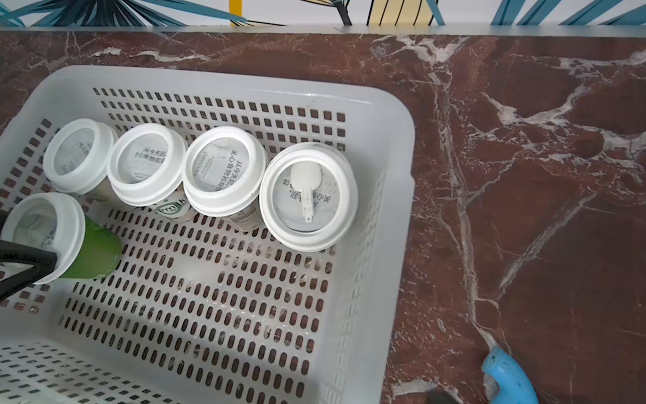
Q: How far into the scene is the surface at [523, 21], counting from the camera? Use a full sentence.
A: Judging by eye, the surface at [523, 21] is 418 mm from the camera.
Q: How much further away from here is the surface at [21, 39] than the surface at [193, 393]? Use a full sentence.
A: In this image, the surface at [21, 39] is behind the surface at [193, 393] by roughly 250 mm.
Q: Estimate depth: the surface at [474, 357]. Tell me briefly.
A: The surface at [474, 357] is at a depth of 269 mm.
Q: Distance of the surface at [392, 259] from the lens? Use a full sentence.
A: The photo places the surface at [392, 259] at a depth of 197 mm.
